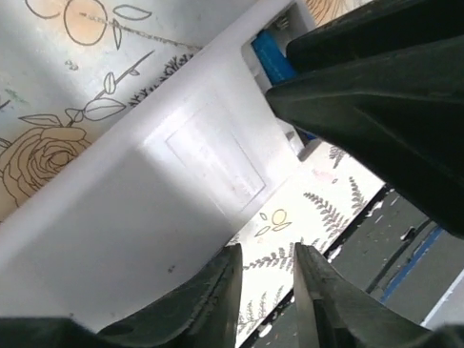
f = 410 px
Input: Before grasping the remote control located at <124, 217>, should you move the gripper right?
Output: no
